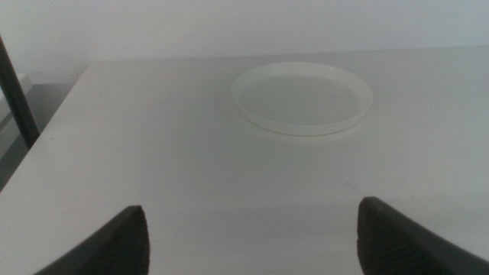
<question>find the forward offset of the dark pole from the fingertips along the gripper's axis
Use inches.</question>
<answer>10.7 in</answer>
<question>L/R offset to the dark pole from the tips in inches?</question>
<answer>Left: 10.0 in</answer>
